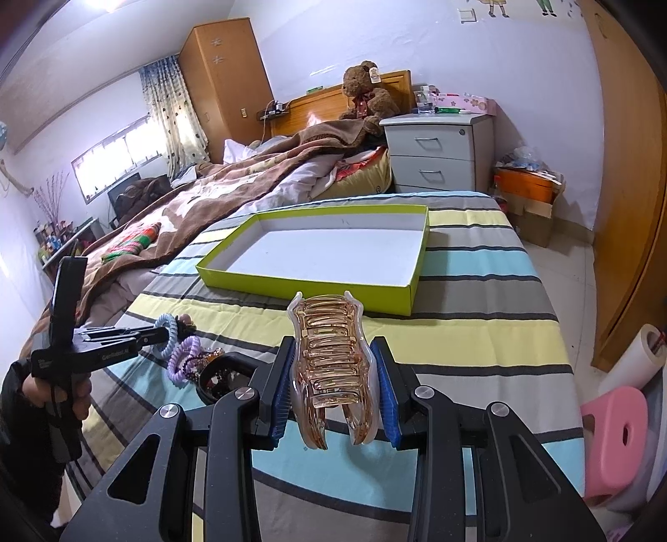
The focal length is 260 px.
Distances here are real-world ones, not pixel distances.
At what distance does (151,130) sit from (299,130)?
1756 millimetres

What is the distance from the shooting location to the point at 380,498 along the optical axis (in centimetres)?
10.6

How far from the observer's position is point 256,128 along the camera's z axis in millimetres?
1991

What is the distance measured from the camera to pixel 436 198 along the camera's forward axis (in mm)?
375

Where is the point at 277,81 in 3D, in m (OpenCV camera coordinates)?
(-0.500, -1.818, 1.798)

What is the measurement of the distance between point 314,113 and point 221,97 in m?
0.902

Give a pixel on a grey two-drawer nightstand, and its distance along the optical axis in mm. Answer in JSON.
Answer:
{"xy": [438, 154], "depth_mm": 863}

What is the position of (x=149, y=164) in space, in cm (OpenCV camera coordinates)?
(-197.0, -125.2, 205.9)

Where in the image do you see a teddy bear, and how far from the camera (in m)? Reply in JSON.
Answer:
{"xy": [366, 95], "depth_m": 1.045}

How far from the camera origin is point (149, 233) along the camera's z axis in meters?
0.816

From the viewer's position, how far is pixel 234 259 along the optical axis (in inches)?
14.53

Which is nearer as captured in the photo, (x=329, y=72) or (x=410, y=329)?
(x=410, y=329)

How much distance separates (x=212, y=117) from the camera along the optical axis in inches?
75.21

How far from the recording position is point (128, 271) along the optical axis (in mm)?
569

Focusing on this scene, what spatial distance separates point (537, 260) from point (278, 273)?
1.118 metres

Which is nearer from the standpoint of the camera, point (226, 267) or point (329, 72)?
point (226, 267)

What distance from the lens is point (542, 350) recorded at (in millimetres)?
142

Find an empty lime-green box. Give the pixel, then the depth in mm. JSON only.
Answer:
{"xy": [308, 287], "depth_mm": 234}

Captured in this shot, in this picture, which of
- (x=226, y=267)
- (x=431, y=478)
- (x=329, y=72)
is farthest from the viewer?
(x=329, y=72)

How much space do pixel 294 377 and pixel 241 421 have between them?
0.119 feet

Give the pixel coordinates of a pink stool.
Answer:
(613,437)
